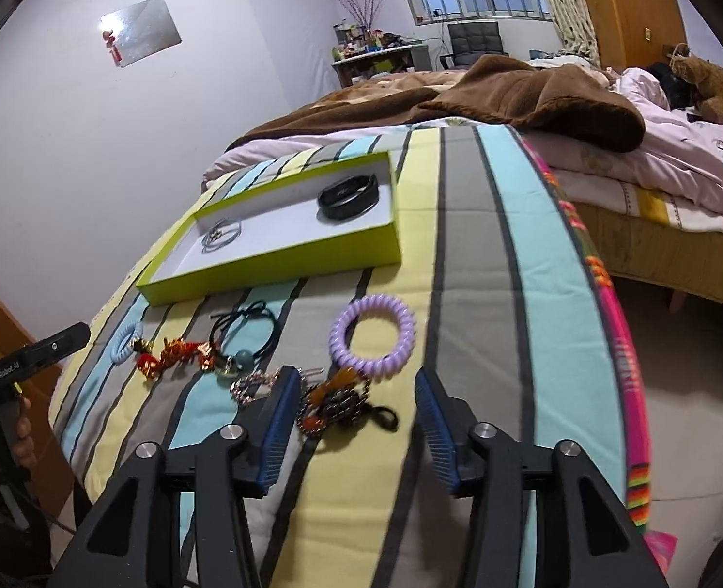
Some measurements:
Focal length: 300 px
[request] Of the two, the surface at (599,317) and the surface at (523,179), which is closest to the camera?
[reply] surface at (599,317)
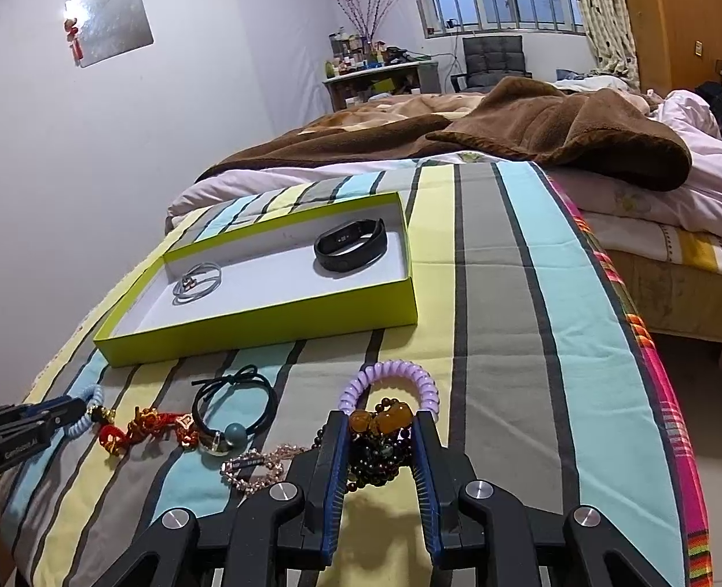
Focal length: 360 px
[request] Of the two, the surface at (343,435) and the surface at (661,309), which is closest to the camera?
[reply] surface at (343,435)
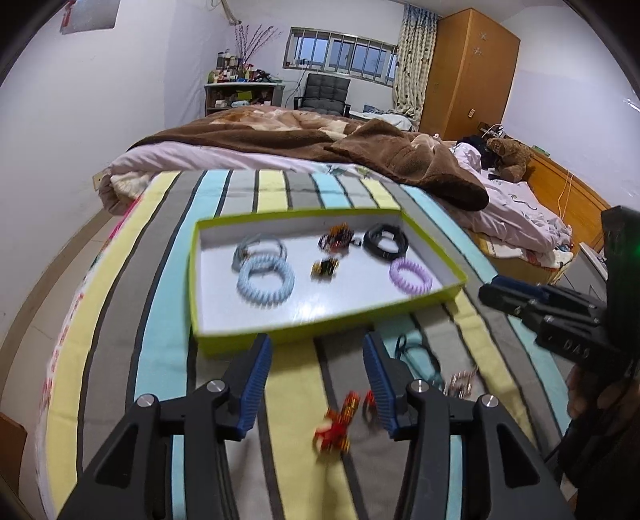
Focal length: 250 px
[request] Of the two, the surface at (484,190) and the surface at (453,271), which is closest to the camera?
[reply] surface at (453,271)
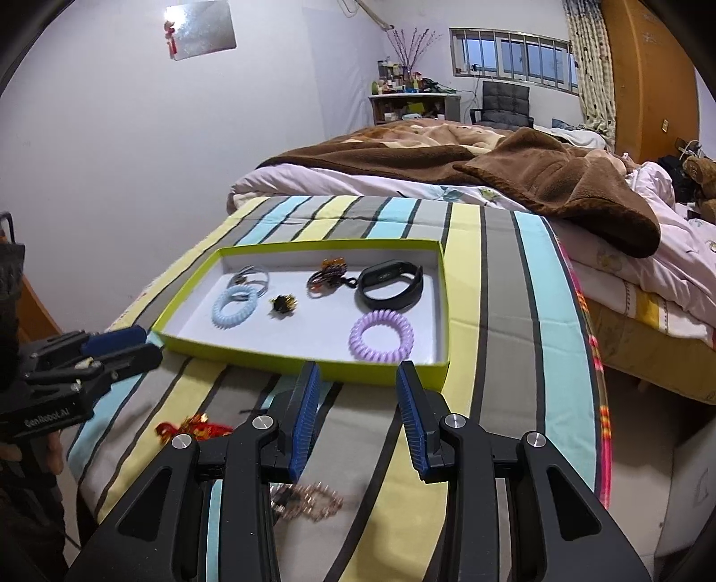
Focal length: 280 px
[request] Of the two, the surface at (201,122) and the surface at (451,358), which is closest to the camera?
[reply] surface at (451,358)
